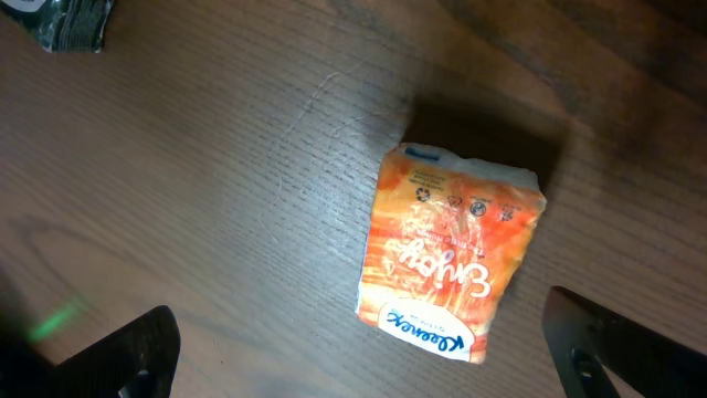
The longest measurement of the orange packet at pixel [460, 206] is around 7.2 centimetres.
The distance between the lens and the small dark green Zam-Buk pack at pixel [64, 22] is 14.5 centimetres.
The real-world width of the orange packet at pixel [460, 206] is close to 5.0 centimetres.
The camera is separated from the orange packet at pixel [460, 206] by 11.1 centimetres.
